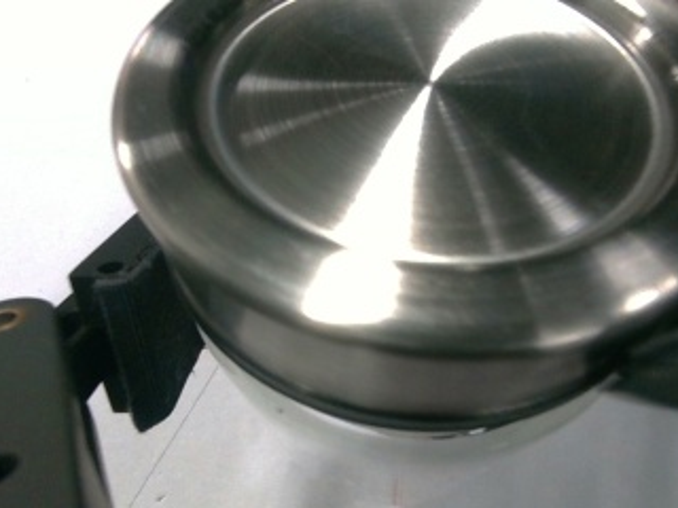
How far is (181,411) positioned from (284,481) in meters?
0.051

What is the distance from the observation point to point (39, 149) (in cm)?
26.4

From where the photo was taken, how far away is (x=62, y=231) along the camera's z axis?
0.236 metres

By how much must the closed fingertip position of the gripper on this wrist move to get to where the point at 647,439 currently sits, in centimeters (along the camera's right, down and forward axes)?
(11.3, 8.1, 7.1)

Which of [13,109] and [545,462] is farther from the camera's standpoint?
[13,109]

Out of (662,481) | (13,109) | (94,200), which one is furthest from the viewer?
(13,109)

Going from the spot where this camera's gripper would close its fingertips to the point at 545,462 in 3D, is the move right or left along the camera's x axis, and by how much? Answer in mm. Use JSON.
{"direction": "right", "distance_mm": 69}

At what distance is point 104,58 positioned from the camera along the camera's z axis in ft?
0.989

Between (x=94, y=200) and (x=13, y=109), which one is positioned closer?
(x=94, y=200)

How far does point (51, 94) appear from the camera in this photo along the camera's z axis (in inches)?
11.26

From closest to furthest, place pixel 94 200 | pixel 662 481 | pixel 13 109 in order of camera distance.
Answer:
pixel 662 481
pixel 94 200
pixel 13 109

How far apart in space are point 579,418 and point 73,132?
29.8 cm

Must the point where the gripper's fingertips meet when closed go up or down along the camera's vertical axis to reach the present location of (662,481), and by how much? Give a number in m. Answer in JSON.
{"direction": "down", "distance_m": 0.094}

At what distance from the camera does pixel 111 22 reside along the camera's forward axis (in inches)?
12.63

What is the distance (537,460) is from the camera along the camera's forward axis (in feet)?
0.577

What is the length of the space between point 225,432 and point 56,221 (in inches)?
5.53

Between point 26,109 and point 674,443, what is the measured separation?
0.372 m

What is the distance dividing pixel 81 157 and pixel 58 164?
0.012 metres

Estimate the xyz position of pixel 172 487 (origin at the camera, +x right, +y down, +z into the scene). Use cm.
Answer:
(-6.2, 8.8, 17.7)

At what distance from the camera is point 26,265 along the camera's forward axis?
0.227 metres

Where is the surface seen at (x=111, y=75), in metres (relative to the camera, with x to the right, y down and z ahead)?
(-0.140, -0.111, 0.294)

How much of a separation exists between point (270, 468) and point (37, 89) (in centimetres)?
26.2

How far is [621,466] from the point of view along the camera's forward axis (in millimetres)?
173

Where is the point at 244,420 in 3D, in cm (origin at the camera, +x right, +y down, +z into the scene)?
(-3.8, 6.7, 18.8)

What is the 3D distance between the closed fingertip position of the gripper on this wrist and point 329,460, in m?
0.112

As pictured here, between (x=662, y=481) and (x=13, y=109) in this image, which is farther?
(x=13, y=109)

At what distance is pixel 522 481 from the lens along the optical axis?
0.566ft
